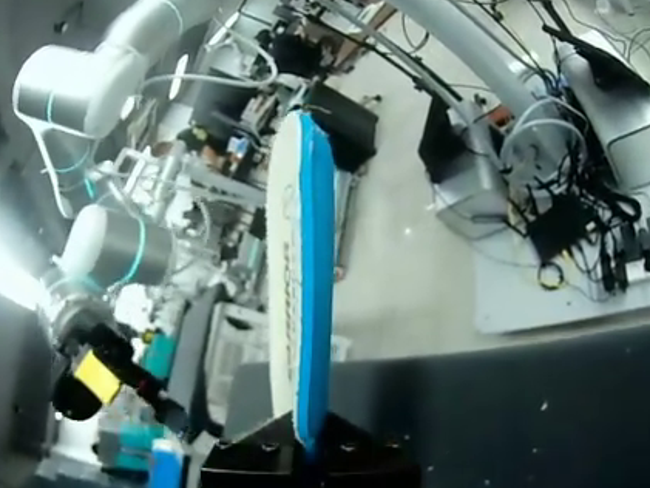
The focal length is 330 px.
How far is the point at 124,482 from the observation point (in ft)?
3.832

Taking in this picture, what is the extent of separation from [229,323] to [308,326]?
4.617 feet

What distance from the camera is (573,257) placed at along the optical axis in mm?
709

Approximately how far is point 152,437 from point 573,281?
218.2 cm

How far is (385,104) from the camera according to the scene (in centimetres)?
230.0

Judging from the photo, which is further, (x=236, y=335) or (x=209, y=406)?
(x=236, y=335)

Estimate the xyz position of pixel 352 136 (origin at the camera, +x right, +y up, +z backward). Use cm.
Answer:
(18.5, 71.0, -206.9)

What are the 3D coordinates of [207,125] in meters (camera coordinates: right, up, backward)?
(-0.816, 0.874, -2.138)

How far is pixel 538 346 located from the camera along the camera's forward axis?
179 mm

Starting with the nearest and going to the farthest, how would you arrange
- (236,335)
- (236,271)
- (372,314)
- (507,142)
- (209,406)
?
(507,142), (209,406), (236,335), (372,314), (236,271)

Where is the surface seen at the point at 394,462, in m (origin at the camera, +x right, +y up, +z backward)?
(0.019, -0.055, -0.069)

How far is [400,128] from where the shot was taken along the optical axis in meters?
1.976

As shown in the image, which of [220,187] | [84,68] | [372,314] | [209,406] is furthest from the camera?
[220,187]

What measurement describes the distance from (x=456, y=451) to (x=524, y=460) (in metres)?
0.058

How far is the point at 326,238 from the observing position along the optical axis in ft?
0.291

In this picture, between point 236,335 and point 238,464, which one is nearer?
point 238,464

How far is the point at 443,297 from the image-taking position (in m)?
1.190

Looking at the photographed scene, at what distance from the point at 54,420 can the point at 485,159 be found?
6.123 metres

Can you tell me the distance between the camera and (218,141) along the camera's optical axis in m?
2.295

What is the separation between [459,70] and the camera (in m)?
1.642

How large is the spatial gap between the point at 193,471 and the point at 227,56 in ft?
16.925

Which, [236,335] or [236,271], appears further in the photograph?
[236,271]

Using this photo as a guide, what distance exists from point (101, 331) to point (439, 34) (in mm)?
832
